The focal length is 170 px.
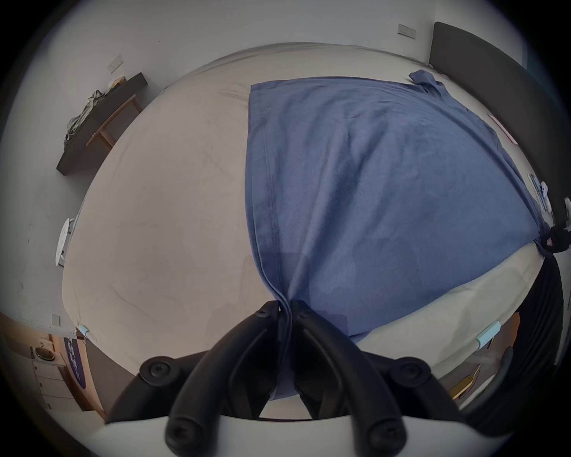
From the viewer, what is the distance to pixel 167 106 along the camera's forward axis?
172mm

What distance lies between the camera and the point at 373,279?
14.5 centimetres

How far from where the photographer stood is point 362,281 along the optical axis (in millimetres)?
144

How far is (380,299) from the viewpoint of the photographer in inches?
5.50

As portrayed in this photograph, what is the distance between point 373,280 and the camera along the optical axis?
144 mm

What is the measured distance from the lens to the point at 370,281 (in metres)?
0.144

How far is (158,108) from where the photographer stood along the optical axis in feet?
0.540

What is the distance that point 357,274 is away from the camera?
0.145m

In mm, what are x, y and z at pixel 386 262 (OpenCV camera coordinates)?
(102, 34, 150)

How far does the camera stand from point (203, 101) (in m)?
0.201

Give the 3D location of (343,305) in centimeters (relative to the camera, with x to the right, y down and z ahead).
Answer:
(5.3, 7.0, 13.9)
